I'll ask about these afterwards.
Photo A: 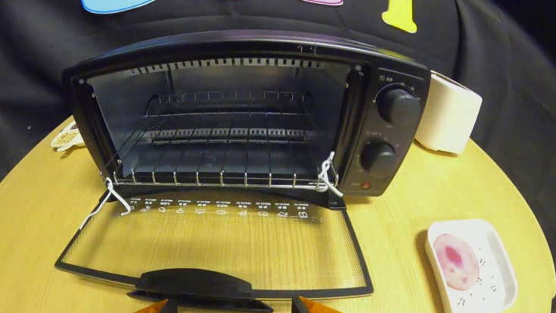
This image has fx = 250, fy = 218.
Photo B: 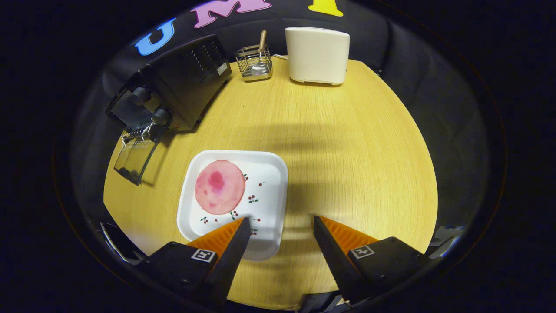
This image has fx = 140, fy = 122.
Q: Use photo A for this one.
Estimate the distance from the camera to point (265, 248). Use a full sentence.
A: The distance between the camera and point (265, 248) comes out to 8.8 inches.
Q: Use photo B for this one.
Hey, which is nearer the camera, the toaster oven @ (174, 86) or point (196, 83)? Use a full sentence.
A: Weighing the toaster oven @ (174, 86) against point (196, 83) for camera distance, the nearer is the toaster oven @ (174, 86).
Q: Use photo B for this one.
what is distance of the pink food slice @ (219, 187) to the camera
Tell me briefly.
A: The pink food slice @ (219, 187) sits 7.4 inches from the camera.
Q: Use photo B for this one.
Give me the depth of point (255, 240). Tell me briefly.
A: The depth of point (255, 240) is 6.1 inches.
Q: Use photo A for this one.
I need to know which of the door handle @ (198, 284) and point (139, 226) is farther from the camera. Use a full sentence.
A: Given the door handle @ (198, 284) and point (139, 226), the farther one from the lens is point (139, 226).
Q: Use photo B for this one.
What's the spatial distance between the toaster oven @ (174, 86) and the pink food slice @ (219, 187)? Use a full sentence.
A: Going straight from the toaster oven @ (174, 86) to the pink food slice @ (219, 187) covers 8.2 inches.
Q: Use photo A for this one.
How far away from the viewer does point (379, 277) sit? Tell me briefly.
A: The image puts point (379, 277) at a depth of 8.0 inches.
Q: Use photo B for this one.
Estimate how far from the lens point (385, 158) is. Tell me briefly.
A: Point (385, 158) sits 7.3 inches from the camera.
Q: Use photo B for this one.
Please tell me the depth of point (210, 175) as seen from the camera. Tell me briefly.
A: The distance from the camera to point (210, 175) is 7.8 inches.
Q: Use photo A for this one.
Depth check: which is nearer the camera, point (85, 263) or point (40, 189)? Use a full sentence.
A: In the depth comparison of point (85, 263) and point (40, 189), the closer one is point (85, 263).
